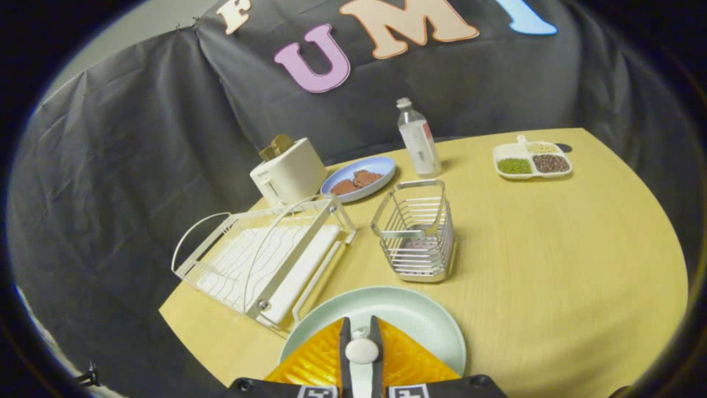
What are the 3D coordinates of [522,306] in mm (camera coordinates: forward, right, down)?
(177, 175, 120)

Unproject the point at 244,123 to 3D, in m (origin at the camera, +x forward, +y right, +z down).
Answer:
(1.082, -0.552, -0.459)

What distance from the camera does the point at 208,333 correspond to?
0.326 metres

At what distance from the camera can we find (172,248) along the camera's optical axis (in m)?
0.794

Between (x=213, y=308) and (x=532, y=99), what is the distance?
1034 millimetres

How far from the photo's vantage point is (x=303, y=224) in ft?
1.739

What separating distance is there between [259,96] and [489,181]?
102.3 cm

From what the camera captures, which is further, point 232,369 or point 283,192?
point 283,192

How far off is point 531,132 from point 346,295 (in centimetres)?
67.8

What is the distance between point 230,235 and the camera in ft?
2.223

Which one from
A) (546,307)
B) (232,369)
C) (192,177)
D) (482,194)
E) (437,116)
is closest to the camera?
(546,307)

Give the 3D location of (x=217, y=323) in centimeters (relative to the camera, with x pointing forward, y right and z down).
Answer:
(34.5, -26.8, 26.1)

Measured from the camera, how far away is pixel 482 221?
321 millimetres

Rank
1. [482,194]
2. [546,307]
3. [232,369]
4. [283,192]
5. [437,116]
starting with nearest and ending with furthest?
[546,307] → [232,369] → [482,194] → [283,192] → [437,116]

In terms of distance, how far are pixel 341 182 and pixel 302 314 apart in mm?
437

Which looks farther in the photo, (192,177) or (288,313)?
(192,177)

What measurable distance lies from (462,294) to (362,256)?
17.8 centimetres

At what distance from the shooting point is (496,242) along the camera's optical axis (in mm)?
272

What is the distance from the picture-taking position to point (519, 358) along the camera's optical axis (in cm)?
12.8

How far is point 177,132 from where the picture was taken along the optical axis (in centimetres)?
83.1

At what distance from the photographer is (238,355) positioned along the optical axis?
260 mm

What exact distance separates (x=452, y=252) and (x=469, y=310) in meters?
0.102

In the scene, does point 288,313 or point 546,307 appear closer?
point 546,307
